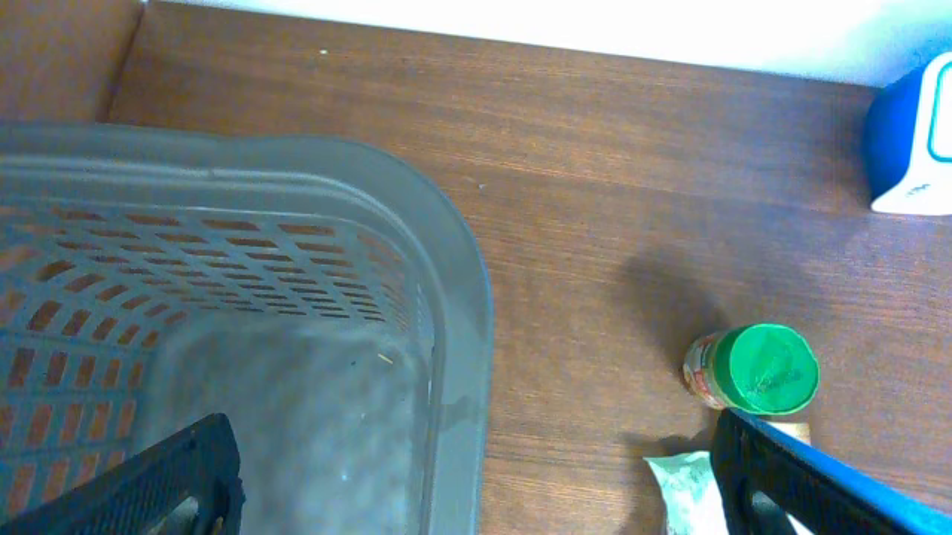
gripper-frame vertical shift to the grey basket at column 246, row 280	Down by 0.074 m.
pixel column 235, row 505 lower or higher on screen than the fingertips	Lower.
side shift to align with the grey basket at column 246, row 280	Left by 0.152 m.
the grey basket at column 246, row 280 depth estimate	0.317 m.
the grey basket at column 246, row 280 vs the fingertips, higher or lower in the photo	Higher.
